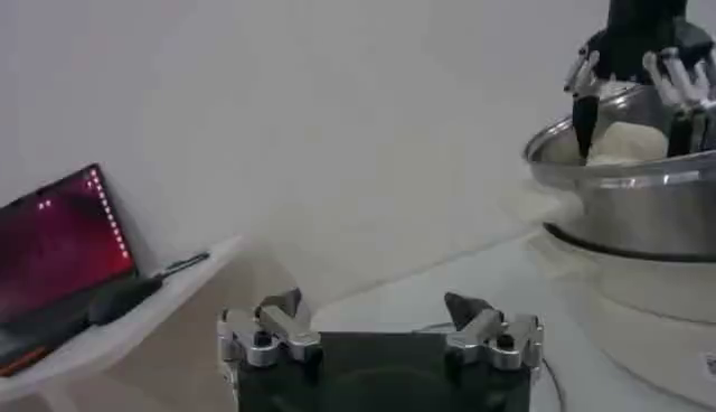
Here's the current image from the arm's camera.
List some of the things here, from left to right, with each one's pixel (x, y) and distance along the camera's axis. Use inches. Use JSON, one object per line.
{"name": "laptop", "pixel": [63, 243], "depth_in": 31.0}
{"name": "white electric cooker base", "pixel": [657, 320], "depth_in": 11.5}
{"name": "stainless steel pot", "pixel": [665, 209], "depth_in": 9.6}

